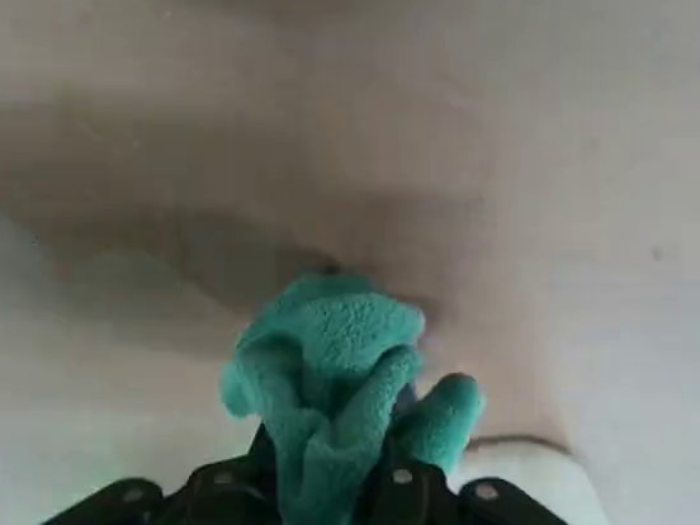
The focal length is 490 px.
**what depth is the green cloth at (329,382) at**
13.5 cm.

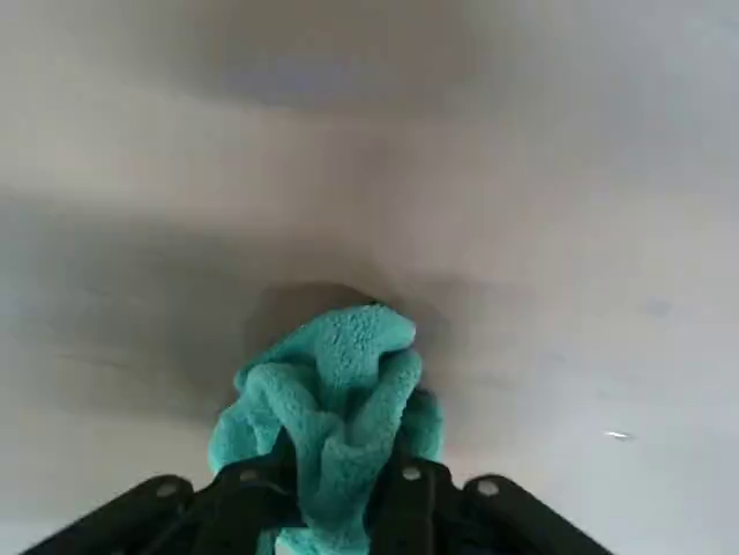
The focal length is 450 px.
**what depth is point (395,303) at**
16.8 cm.

